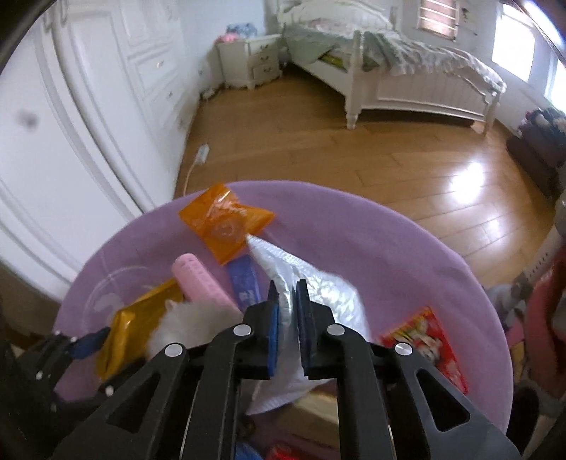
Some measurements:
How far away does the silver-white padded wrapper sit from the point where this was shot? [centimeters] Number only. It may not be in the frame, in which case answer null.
12.7
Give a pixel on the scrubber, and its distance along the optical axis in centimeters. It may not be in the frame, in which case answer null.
null
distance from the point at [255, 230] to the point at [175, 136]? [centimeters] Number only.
122.9
